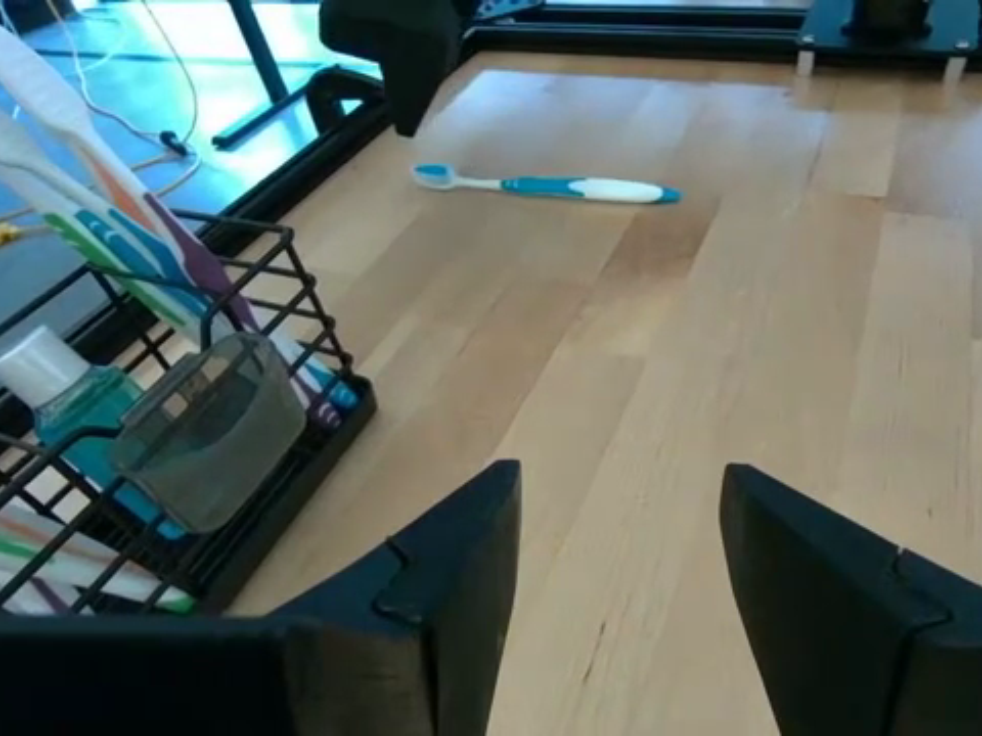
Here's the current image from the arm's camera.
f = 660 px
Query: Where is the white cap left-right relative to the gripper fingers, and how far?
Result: Left by 19.0 cm
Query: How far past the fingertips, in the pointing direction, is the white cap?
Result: 11.8 cm
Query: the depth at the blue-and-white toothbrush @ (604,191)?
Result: 43.4 cm
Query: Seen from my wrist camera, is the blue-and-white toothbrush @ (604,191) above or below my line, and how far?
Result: Up by 2.0 cm
